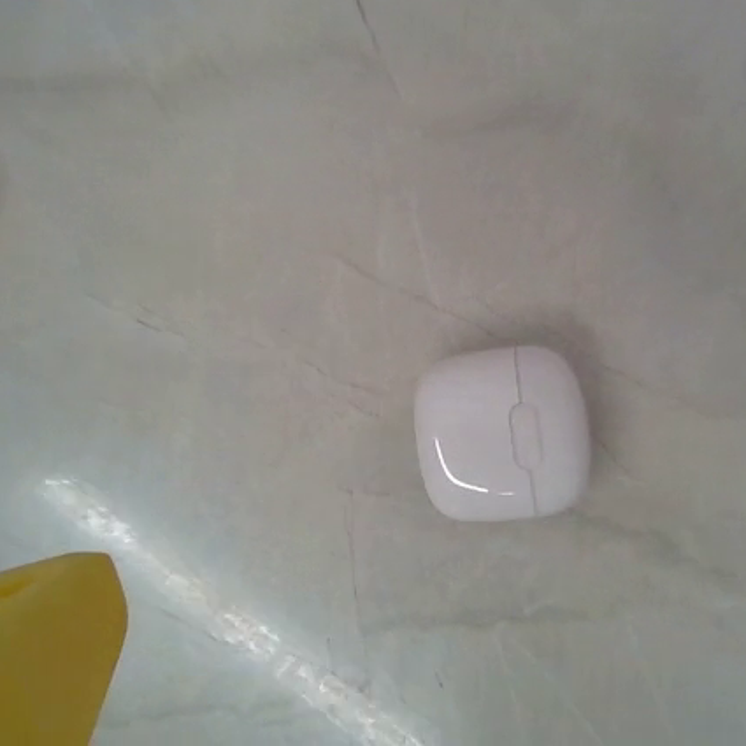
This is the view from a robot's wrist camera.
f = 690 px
the white charging case_width	45 millimeters
camera range to the white charging case	183 millimeters
